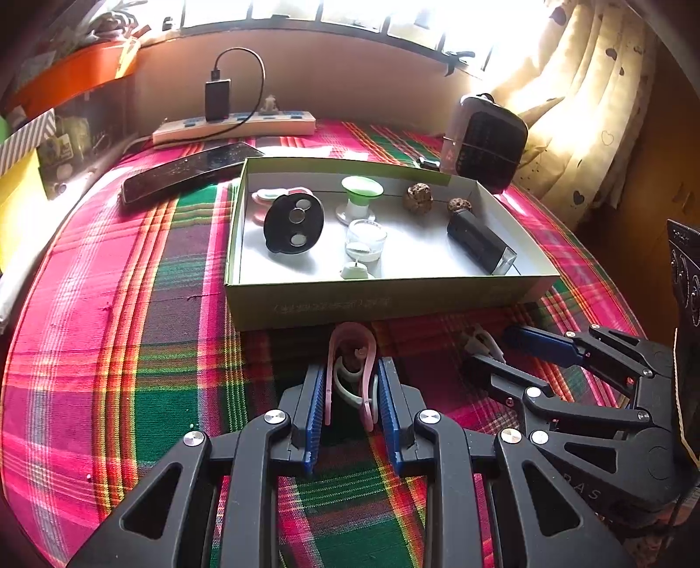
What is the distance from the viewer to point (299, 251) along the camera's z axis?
0.167 metres

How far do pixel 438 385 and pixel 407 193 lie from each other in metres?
0.168

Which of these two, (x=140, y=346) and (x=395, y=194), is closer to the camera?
(x=140, y=346)

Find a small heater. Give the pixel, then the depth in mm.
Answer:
(486,140), 270 mm

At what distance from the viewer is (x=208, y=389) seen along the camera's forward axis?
11.0cm

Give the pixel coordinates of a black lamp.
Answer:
[479, 247]

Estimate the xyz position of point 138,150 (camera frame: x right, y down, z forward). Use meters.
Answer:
(-0.319, -0.222, 0.268)

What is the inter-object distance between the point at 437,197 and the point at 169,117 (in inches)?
21.32

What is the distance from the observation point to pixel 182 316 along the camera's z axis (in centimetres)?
13.1

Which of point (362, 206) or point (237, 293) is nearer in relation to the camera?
point (237, 293)

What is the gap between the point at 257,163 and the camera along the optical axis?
0.642 feet

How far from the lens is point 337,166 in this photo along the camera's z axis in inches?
8.57

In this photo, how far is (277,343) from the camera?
0.134m

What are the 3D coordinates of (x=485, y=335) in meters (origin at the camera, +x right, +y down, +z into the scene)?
(0.081, 0.023, 0.145)

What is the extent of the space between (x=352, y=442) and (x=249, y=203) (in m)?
0.191

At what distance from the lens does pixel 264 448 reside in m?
0.064

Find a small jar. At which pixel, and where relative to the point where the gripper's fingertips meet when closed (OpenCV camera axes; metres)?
(365, 240), offset (0.011, -0.071, 0.042)

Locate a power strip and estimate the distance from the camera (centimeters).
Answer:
(284, 126), 33.4 centimeters

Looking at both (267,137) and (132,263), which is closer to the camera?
(132,263)

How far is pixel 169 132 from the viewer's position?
0.889 feet

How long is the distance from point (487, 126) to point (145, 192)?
389mm

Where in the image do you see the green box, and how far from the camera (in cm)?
[372, 302], 13.6 cm

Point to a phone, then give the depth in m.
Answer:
(188, 173), 0.211 m
